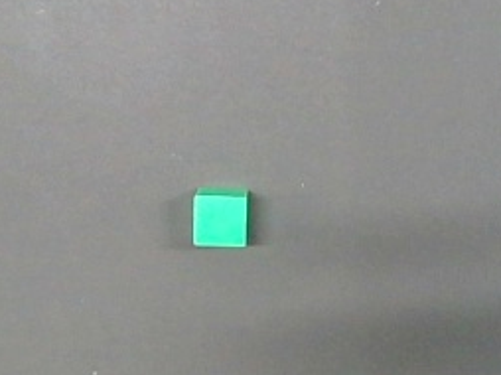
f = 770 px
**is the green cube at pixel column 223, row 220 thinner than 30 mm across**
nope

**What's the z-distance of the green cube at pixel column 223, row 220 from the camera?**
543 mm from the camera.

